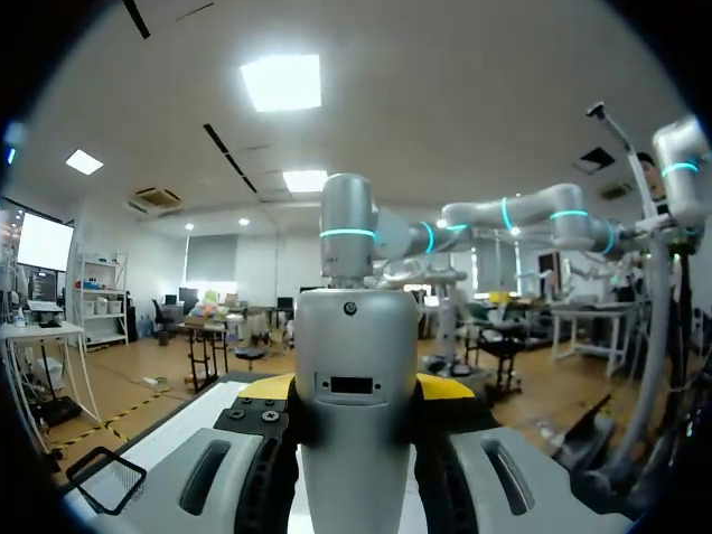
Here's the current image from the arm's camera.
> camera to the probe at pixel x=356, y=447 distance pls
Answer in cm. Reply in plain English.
The range from the camera to the probe at pixel x=356, y=447 is 7 centimetres.
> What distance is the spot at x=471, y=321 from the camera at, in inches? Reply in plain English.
The spot at x=471, y=321 sits 90 inches from the camera.
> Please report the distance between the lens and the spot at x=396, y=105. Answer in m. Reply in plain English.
The spot at x=396, y=105 appears at a camera distance of 1.78 metres.
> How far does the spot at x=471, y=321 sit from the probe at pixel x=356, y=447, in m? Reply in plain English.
The spot at x=471, y=321 lies at a distance from the probe at pixel x=356, y=447 of about 2.59 metres.
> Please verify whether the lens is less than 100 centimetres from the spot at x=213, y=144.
No.
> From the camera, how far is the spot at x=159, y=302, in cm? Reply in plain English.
In this image, the depth of the spot at x=159, y=302 is roughly 387 centimetres.
